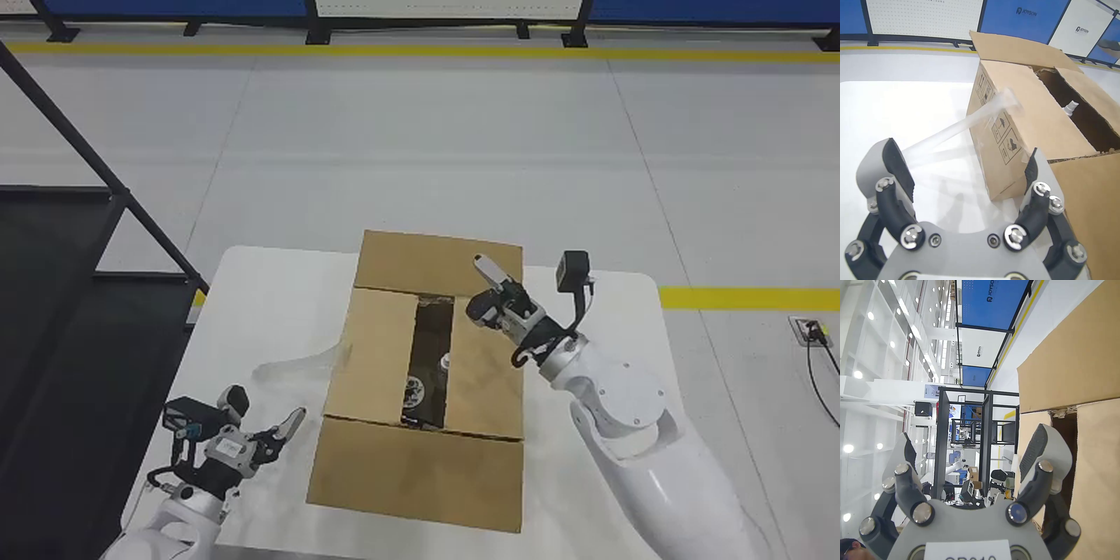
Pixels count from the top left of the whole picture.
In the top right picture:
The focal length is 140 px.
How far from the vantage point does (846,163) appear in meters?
0.24

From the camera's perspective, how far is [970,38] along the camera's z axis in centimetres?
213.8

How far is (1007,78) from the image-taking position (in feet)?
0.85

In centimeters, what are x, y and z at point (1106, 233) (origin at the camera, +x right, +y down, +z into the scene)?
(11.6, 8.5, 12.5)

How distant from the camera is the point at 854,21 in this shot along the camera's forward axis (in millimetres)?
1416

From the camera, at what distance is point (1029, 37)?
96.97 inches

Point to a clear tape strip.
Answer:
(961, 125)

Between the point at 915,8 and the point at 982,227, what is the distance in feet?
7.83

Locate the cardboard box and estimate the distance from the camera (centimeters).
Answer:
(1037, 128), 19.9 centimeters

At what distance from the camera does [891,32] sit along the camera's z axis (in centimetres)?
167.0

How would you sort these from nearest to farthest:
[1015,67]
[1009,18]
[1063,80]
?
[1015,67] < [1063,80] < [1009,18]

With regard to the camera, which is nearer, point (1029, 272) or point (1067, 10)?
point (1029, 272)

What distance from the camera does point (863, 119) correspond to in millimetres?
308

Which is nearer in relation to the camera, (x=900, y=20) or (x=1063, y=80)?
(x=1063, y=80)

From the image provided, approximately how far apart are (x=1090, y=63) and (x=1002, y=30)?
250.4 cm

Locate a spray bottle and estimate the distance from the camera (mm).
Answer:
[1069, 107], 308 mm

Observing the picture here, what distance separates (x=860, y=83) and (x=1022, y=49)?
465 mm

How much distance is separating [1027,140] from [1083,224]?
9.7 centimetres

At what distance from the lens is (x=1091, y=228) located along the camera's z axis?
123mm

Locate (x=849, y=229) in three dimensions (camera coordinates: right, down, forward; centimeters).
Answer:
(-20.5, 14.2, 18.5)
